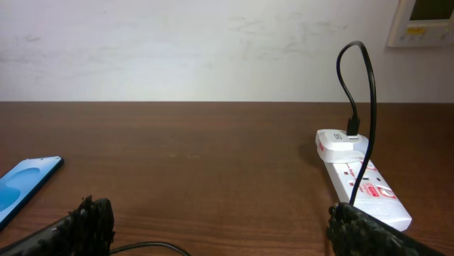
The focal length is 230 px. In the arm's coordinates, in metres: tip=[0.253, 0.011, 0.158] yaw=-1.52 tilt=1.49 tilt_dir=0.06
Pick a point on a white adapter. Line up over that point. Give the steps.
White adapter: at (377, 202)
Spot straight below the gripper: below the picture
Error right in the picture ≈ 0.180 m
Error up in the picture ≈ 0.136 m
Picture right, in the arm's axes = (cos(yaw), sin(yaw)) = (cos(-1.52), sin(-1.52)) = (0.051, -0.999)
Picture up, in the arm's axes = (-sin(yaw), cos(yaw)) = (0.999, 0.051)
Move = error right × picture right + error up × picture up = 0.180 × (0.051, -0.999) + 0.136 × (0.999, 0.051) = (0.145, -0.173) m
Goal = tip + move = (0.253, 0.011) + (0.145, -0.173) = (0.398, -0.162) m
Length of the move = √(0.145² + (-0.173)²) = 0.226 m
Lined up before moving (within 0.02 m)? 0.226 ≥ 0.02, so no
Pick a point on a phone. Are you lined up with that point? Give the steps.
Phone: at (24, 180)
Spot straight below the gripper: below the picture
Error right in the picture ≈ -0.326 m
Error up in the picture ≈ 0.204 m
Picture right, in the arm's axes = (cos(yaw), sin(yaw)) = (cos(-1.52), sin(-1.52)) = (0.051, -0.999)
Picture up, in the arm's axes = (-sin(yaw), cos(yaw)) = (0.999, 0.051)
Move = error right × picture right + error up × picture up = -0.326 × (0.051, -0.999) + 0.204 × (0.999, 0.051) = (0.187, 0.336) m
Goal = tip + move = (0.253, 0.011) + (0.187, 0.336) = (0.440, 0.347) m
Length of the move = √(0.187² + 0.336²) = 0.385 m
Lined up (within 0.02 m)? 0.385 ≥ 0.02, so no
